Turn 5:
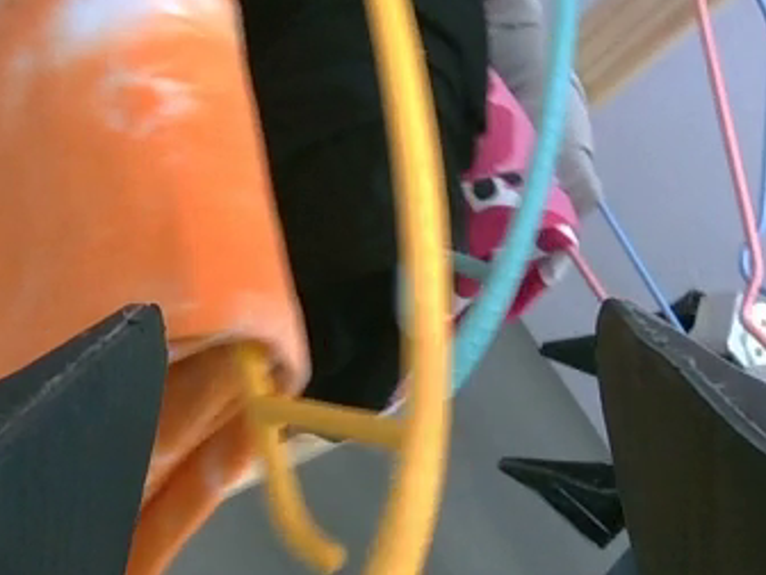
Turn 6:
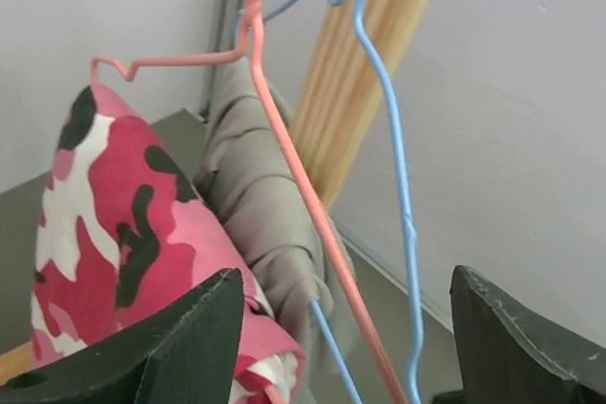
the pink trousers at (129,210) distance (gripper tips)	18.2 cm.
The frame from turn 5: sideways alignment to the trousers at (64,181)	Left: 9.5 cm.
